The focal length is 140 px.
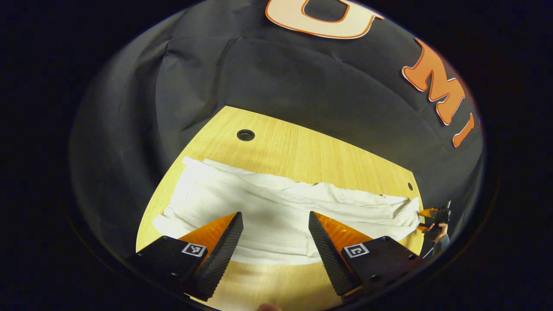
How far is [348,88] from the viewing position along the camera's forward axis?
1.054 feet

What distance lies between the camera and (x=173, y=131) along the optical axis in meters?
0.400

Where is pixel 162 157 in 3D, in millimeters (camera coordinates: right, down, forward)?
(-519, 1, 473)

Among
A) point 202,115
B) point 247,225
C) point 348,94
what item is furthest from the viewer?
point 202,115

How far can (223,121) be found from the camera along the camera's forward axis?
0.461m

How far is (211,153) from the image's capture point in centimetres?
35.5

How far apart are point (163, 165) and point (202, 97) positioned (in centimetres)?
42.3

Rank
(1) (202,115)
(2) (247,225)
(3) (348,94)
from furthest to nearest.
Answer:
(1) (202,115)
(3) (348,94)
(2) (247,225)

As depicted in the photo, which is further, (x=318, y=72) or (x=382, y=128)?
(x=382, y=128)

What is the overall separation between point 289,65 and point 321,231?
16.41 inches

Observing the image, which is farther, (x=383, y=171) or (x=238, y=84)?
(x=383, y=171)

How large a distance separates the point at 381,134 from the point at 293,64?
1.461ft

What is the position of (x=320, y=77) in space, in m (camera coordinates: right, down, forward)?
(0.128, -0.259, 0.319)

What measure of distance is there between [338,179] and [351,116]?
0.249 meters

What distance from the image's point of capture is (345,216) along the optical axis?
312 millimetres

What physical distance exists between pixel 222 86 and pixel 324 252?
53.8 centimetres

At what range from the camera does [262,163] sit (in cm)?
37.9

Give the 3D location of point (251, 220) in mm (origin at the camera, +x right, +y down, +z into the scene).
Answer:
(-51, 151, 260)

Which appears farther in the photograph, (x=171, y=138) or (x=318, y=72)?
(x=171, y=138)

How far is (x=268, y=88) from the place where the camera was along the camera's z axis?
39.4 cm

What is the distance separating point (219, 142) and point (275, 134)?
19.6 centimetres

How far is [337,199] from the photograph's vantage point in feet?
1.128

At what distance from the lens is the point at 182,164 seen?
11.84 inches
